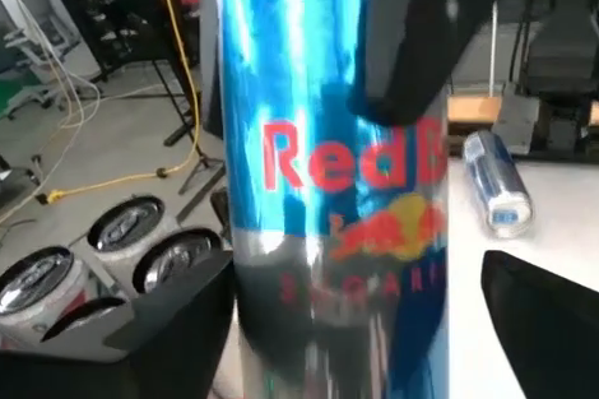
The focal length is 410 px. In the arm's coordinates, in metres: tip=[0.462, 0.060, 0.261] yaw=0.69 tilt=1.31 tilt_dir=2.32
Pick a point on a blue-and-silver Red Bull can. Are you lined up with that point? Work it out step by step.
Blue-and-silver Red Bull can: at (334, 204)
Going straight down, the gripper lands at: (356, 266)
Gap right in the picture ≈ 0.001 m
Gap up in the picture ≈ -0.016 m, after correcting for the viewing angle (in raw pixels, the point is above the landing spot)
Picture right, in the arm's axes = (cos(yaw), sin(yaw)) = (cos(0.69), sin(0.69)) = (0.771, 0.637)
Picture up, in the arm's axes = (-sin(yaw), cos(yaw)) = (-0.637, 0.771)
Move = gap right * picture right + gap up * picture up = 0.001 * (0.771, 0.637) + (-0.016) * (-0.637, 0.771) = (0.011, -0.012) m
Target = tip + move = (0.462, 0.060) + (0.011, -0.012) = (0.473, 0.048) m
Distance to move = sqrt(0.011^2 + (-0.012)^2) = 0.016 m
Lined up (within 0.02 m)? 0.016 < 0.02, so yes
